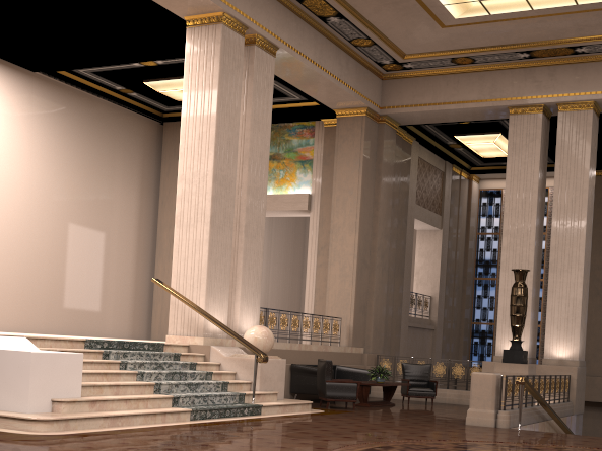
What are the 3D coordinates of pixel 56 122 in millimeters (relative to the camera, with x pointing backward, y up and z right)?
(-19630, 2162, -5200)

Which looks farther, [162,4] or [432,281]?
[432,281]

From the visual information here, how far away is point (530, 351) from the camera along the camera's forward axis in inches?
724

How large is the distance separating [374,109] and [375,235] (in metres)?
2.76

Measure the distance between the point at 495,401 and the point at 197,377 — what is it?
14.7 feet

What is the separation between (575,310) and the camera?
17.9m

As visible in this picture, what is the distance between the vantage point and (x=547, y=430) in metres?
15.3

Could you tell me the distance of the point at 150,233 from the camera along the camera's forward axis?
73.4 feet

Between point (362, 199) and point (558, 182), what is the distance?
13.7ft

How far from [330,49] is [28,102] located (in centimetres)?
627

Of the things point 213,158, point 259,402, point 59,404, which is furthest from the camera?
point 213,158

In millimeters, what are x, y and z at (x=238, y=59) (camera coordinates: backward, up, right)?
(-15458, 2743, -1044)

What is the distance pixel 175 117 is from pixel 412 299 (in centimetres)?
755

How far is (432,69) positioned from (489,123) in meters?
2.22

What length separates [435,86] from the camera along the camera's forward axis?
1996 centimetres

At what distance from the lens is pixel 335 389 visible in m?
15.0

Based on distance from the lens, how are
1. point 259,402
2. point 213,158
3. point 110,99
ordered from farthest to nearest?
point 110,99 → point 213,158 → point 259,402

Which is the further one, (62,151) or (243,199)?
(62,151)

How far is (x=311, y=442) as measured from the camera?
376 inches

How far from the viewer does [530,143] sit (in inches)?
745

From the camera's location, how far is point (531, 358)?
18.4 metres

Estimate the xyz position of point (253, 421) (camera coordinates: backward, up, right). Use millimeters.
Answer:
(-11797, -2621, -643)

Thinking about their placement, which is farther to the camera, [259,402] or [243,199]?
[243,199]
